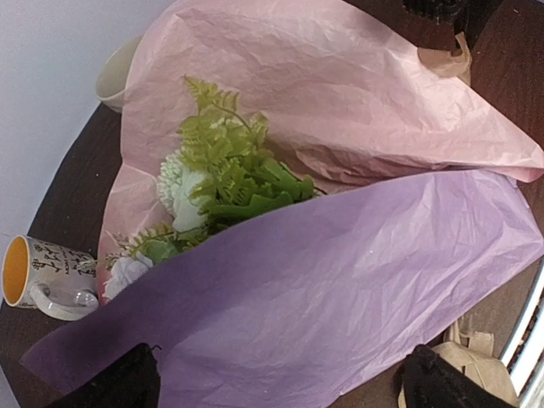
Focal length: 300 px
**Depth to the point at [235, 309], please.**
14.6 centimeters or so.

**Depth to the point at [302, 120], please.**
26.2 centimeters or so.

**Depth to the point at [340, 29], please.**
19.6 centimeters or so.

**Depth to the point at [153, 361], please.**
9.2 centimeters or so.

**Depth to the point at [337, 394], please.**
19.9 centimeters or so.

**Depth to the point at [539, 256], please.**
18.7 centimeters or so.

